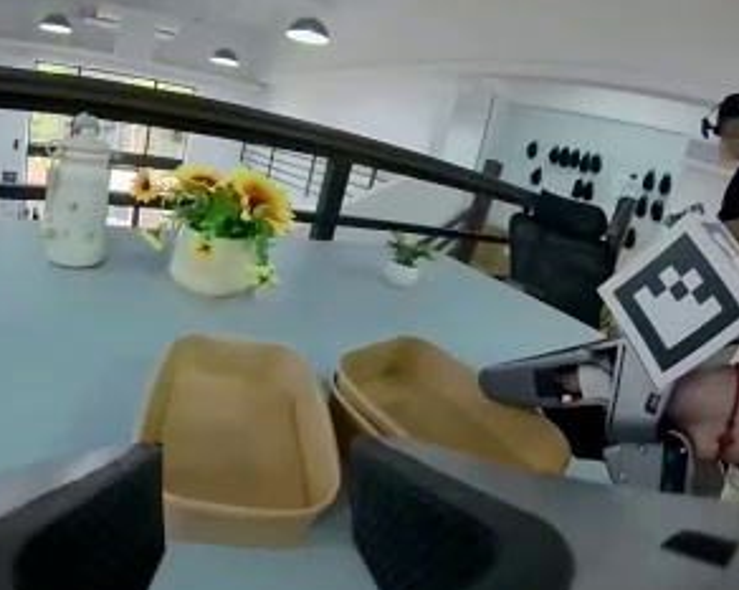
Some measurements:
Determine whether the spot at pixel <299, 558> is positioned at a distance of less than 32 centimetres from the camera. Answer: Yep
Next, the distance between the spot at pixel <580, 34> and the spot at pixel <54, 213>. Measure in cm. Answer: 445.5
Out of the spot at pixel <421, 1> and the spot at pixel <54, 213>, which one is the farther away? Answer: spot at pixel <421, 1>
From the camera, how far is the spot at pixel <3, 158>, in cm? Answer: 385.6
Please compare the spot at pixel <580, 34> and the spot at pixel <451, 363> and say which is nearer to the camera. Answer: spot at pixel <451, 363>
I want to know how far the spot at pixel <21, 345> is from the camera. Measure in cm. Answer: 24.2
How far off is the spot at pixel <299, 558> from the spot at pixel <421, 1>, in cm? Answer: 540.3
